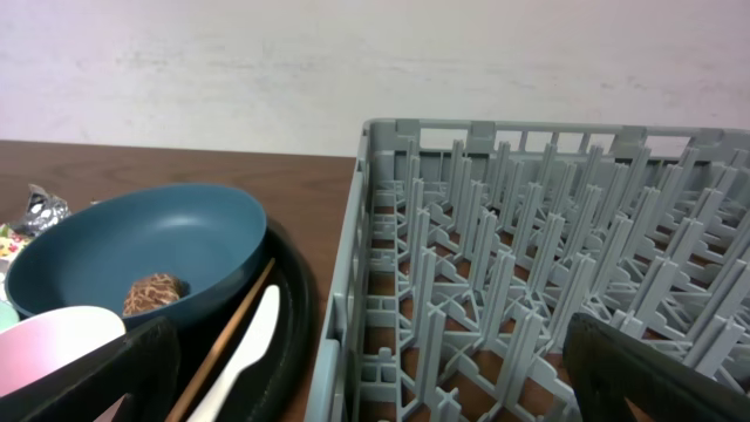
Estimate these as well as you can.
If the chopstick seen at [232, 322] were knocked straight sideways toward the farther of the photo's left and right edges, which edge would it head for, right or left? Right
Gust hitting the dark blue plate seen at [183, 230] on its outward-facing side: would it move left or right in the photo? Right
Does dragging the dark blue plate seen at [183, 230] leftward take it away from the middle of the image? Yes
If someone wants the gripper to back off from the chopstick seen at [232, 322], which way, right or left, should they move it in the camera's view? Right
